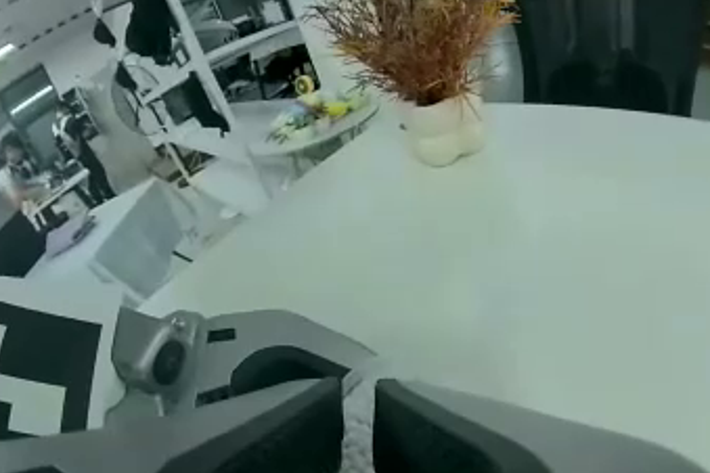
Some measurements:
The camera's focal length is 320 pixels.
Can the hand, opened 8.6 inches, get around the white pot? Return JSON. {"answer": true}
Measure how far the plant at column 415, row 32 and the white pot at column 442, row 132 are from each other. Report lengths in inches. A rough figure will do. Return JSON. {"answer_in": 5}
how far away is the plant at column 415, row 32 from the camera in this shot
Report lengths in inches. A rough figure will do. Return JSON. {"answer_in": 11}
